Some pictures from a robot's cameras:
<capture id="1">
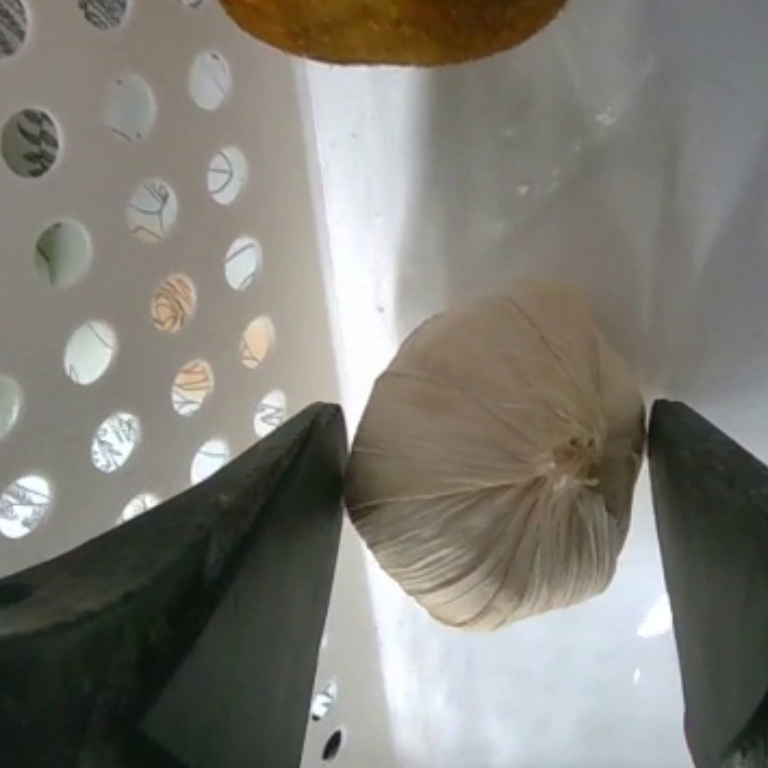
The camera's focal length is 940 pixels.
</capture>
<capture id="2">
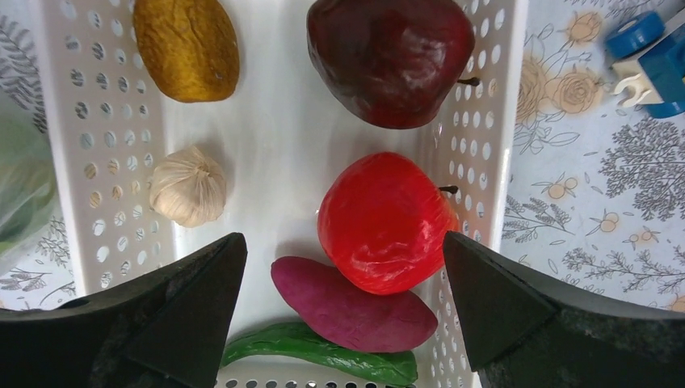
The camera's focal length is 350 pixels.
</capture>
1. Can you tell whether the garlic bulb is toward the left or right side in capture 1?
right
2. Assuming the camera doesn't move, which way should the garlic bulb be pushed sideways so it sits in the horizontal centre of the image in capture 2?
right
